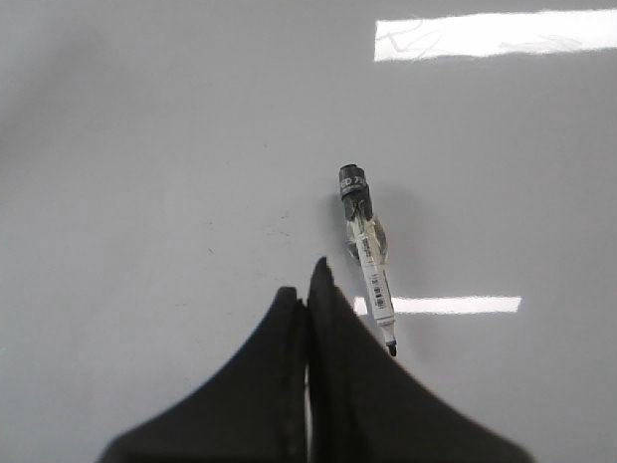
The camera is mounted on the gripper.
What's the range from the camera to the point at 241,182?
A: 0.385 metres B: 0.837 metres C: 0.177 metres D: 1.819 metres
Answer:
A
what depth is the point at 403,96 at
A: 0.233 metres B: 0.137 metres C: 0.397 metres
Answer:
C
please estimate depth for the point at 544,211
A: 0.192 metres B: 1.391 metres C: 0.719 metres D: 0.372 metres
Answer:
D
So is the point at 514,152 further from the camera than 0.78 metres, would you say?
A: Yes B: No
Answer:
B
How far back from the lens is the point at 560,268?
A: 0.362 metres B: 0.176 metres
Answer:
A
